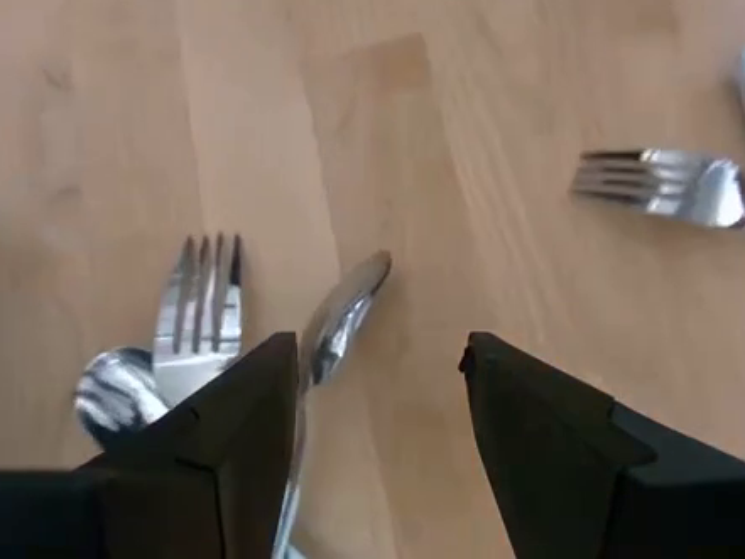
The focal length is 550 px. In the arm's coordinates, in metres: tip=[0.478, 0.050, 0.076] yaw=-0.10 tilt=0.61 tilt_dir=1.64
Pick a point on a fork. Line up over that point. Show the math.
Fork: pixel (198, 309)
Going straight down, the gripper lands at: (399, 374)
Error right in the image ≈ -0.072 m
Error up in the image ≈ 0.023 m
Image right, in the arm's axes = (cos(yaw), sin(yaw)) = (cos(-0.10), sin(-0.10)) = (0.995, -0.100)
Image up, in the arm's axes = (-sin(yaw), cos(yaw)) = (0.100, 0.995)
Move = error right × image right + error up × image up = -0.072 × (0.995, -0.100) + 0.023 × (0.100, 0.995) = (-0.069, 0.030) m
New position = tip + move = (0.478, 0.050) + (-0.069, 0.030) = (0.409, 0.080) m
Length of the move = √((-0.069)² + 0.030²) = 0.075 m
Already lined up (within 0.02 m)? 0.075 ≥ 0.02, so no
